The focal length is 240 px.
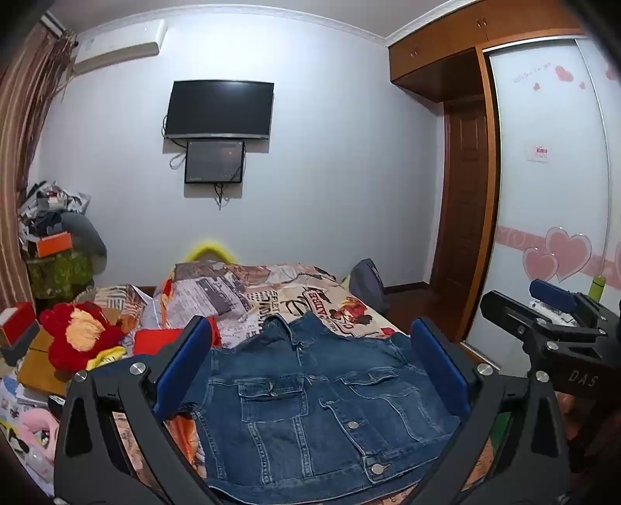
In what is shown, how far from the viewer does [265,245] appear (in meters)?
1.710

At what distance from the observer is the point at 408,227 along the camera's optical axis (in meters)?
2.144

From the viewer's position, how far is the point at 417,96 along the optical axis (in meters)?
1.846

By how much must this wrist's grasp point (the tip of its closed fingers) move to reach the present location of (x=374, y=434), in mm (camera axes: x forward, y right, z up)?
(120, 88, -219)

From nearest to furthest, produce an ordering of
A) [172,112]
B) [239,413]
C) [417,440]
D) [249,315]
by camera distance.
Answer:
[417,440] → [239,413] → [249,315] → [172,112]

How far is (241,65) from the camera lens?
1293 mm

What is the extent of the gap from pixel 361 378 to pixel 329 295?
0.469 metres

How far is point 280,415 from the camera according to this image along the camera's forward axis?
1.071 ft

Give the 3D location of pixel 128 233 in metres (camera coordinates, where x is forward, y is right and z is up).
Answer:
(1.321, -1.296, 0.124)

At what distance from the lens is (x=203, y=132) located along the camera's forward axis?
4.246ft

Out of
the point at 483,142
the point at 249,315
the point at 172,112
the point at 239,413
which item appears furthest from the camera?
the point at 483,142

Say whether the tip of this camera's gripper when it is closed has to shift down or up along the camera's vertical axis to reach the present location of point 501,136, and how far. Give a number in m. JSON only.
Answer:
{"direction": "up", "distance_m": 0.678}

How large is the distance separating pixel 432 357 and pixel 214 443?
0.364m

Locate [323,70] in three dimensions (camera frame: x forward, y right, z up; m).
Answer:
(1.503, 0.099, 1.434)

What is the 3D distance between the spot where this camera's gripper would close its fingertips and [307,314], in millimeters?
536

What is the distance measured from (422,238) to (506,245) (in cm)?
126.4

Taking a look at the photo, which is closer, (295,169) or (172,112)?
(172,112)

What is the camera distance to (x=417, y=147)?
1.977 metres

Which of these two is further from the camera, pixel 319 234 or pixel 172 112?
pixel 319 234

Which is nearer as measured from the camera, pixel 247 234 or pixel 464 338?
pixel 464 338

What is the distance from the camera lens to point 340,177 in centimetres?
178.1

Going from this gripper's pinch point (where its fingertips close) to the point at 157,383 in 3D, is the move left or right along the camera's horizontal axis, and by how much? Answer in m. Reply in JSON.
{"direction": "left", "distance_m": 0.053}

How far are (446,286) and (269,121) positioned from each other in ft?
7.018

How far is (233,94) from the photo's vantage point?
129.0 centimetres

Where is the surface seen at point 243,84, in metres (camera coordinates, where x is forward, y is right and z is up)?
(1.289, -0.462, 1.127)

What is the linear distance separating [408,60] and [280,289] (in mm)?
2052

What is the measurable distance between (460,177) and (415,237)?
2.488ft
